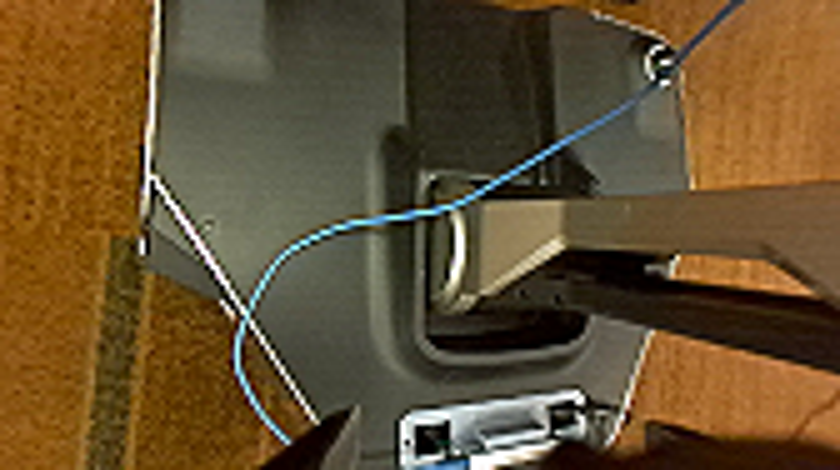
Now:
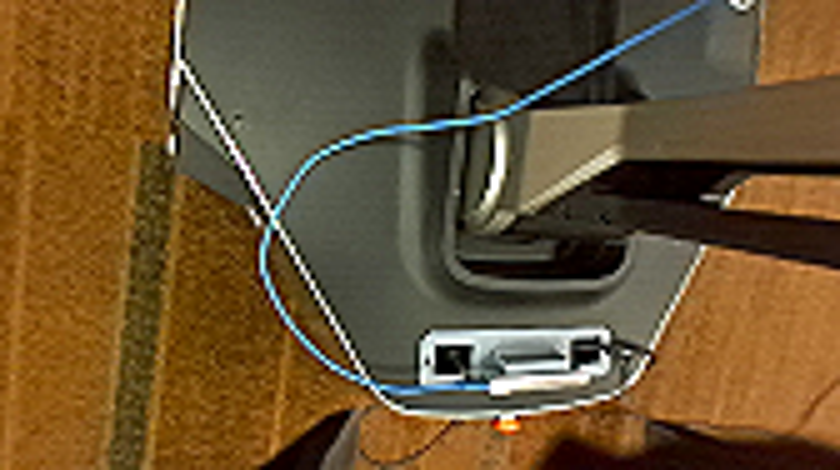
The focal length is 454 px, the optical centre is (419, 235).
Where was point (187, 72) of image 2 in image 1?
[157, 182]
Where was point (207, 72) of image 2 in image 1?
[177, 181]
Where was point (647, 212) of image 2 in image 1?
[592, 294]
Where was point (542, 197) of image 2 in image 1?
[499, 282]
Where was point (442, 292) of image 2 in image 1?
[416, 372]
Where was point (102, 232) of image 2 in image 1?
[68, 332]
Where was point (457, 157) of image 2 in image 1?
[420, 244]
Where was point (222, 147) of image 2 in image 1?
[192, 250]
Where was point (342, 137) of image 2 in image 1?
[310, 232]
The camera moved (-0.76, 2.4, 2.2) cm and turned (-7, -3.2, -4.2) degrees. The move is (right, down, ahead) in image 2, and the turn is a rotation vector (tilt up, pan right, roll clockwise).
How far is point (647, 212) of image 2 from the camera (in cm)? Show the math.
In image 1: (592, 294)
Lens distortion: small
Corrected for the turn = (592, 294) rotated by (7, 3.2, 4.2) degrees = (617, 253)
Parallax in y = 253 - 212 = 41 px
Pixels from centre = 253 - 235 = 18 px
Depth = (focal length * move down - pixels from centre * move ahead) / parallax = (454 * 2.4 - 18 * 2.2) / 41 = (1089.6 - 39.6) / 41 = 1050 / 41 = 25.6 cm
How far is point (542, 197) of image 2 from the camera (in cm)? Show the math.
In image 1: (499, 282)
Lens distortion: small
Corrected for the turn = (499, 282) rotated by (7, 3.2, 4.2) degrees = (523, 233)
Parallax in y = 233 - 197 = 36 px
Pixels from centre = 233 - 235 = -2 px
Depth = (focal length * move down - pixels from centre * move ahead) / parallax = (454 * 2.4 - (-2) * 2.2) / 36 = (1089.6 - (-4.4)) / 36 = 1094 / 36 = 30.4 cm
